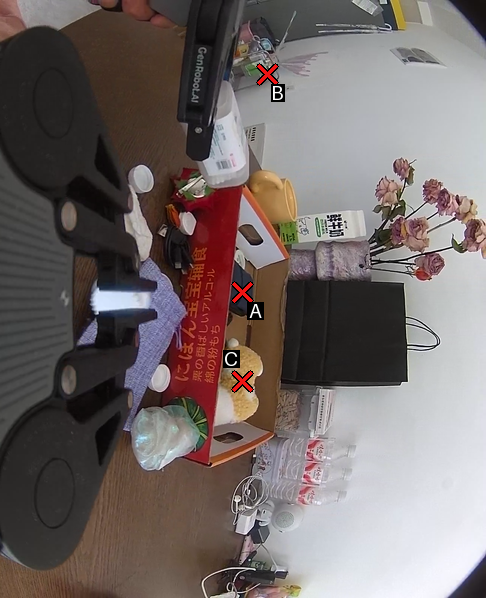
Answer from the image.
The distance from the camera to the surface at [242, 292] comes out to 39.4 cm.
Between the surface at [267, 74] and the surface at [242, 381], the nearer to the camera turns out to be the surface at [242, 381].
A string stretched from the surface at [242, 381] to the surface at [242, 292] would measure 12.7 cm.
